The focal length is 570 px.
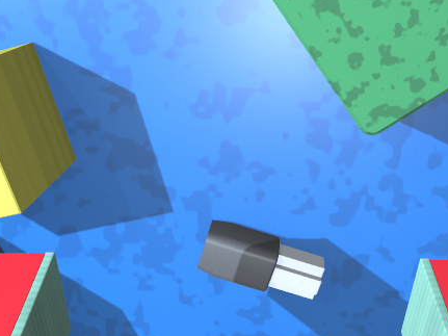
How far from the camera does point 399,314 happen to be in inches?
7.41

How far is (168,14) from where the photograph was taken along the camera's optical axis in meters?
0.16

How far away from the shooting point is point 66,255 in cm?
19.5

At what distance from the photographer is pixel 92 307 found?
20.2 centimetres

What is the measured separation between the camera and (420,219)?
17.5cm

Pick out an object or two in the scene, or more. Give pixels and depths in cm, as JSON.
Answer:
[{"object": "plug", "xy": [259, 260], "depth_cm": 17.1}]

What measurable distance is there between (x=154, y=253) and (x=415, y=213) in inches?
3.34

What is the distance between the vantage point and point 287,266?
0.574 ft

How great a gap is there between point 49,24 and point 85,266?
8.0cm

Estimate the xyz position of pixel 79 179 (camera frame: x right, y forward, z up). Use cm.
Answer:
(-4.6, 18.4, -0.3)

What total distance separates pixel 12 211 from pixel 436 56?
109 mm

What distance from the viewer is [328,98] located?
0.537 feet

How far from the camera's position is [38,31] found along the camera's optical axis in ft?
0.55

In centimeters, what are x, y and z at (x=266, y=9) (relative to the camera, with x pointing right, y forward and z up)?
(1.2, 15.7, 4.4)
